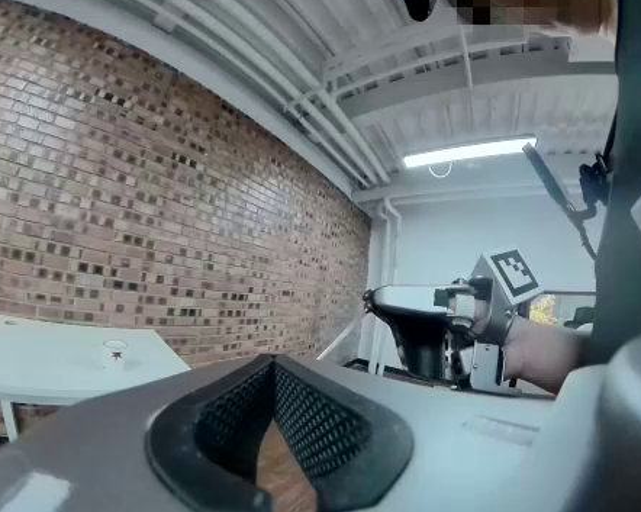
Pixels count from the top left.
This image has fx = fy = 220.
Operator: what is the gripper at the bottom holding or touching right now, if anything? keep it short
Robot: nothing, it's empty
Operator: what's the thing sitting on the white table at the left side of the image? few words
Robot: a white cup
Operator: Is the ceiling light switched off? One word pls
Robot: No
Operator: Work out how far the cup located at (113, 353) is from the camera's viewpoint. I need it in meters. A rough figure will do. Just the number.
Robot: 0.5
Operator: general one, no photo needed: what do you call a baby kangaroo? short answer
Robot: a joey
